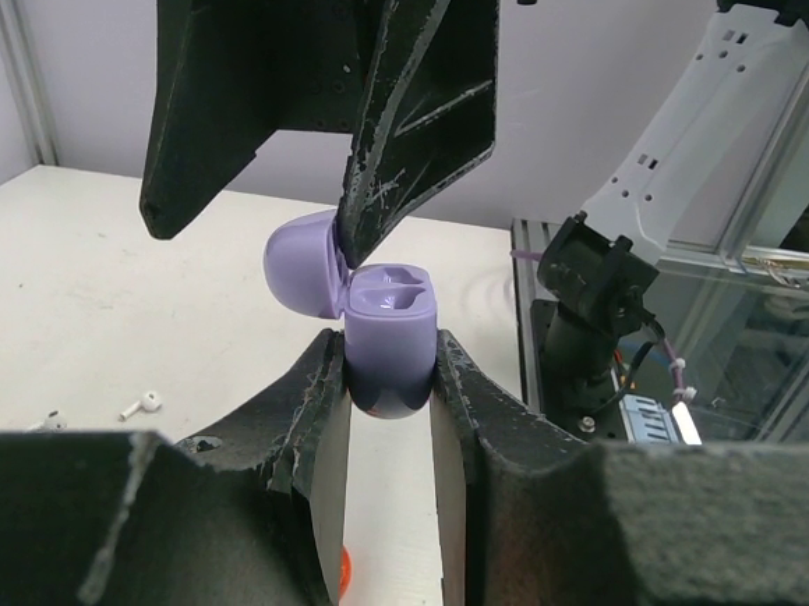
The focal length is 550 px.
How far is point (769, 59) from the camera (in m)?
0.38
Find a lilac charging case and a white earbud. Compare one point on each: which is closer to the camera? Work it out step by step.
Lilac charging case: at (385, 303), depth ≈ 11.9 cm
White earbud: at (149, 403), depth ≈ 44.0 cm
Compare the depths: 11.9 < 44.0
Closer: lilac charging case
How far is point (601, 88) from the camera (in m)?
0.69
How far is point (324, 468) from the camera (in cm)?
9.1
